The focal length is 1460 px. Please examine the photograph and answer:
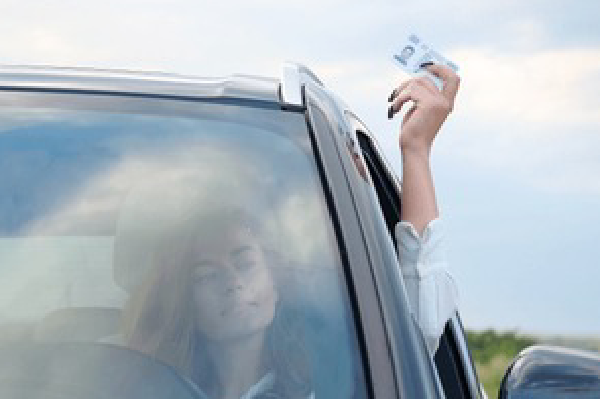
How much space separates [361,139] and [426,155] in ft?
0.75

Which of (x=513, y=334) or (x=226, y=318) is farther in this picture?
(x=513, y=334)

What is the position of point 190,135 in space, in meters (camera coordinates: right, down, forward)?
(-0.17, -0.10, 2.28)

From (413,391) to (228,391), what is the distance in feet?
0.85

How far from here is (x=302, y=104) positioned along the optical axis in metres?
2.38

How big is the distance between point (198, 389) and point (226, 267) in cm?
23

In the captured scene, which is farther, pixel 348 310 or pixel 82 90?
pixel 82 90

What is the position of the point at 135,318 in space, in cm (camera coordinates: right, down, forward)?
(-24, 17, 212)

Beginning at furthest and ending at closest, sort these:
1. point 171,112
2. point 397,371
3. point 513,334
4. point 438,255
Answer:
point 513,334
point 438,255
point 171,112
point 397,371

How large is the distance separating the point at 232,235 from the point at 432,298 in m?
0.65

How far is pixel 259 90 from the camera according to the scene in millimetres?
2444

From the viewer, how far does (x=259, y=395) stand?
199 cm

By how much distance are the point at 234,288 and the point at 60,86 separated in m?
0.55

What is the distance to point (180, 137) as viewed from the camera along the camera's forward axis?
2.29 m

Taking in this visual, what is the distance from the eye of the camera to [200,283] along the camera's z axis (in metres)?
2.14

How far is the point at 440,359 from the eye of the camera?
10.9 ft

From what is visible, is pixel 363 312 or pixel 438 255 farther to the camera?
pixel 438 255

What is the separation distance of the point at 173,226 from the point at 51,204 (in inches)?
7.3

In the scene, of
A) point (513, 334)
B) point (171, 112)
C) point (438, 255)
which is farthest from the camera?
point (513, 334)

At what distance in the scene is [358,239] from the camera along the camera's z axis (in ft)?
6.93

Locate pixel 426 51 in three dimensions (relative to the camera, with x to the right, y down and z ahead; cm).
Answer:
(27, -31, 306)

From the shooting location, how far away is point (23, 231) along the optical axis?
87.5 inches

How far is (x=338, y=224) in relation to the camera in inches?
83.9
